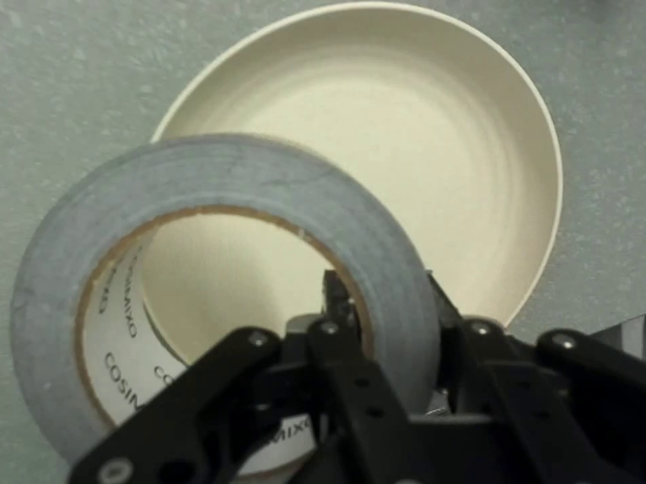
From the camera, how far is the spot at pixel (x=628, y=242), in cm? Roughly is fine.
That's 38 centimetres.
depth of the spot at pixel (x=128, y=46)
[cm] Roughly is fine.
About 25 centimetres.
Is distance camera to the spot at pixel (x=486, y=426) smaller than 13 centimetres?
yes
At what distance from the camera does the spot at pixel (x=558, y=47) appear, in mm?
305 millimetres, roughly.
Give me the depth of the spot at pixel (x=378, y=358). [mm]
It's about 138 millimetres away.
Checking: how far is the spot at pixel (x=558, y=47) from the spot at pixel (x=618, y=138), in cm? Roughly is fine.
Roughly 8 centimetres in a straight line.
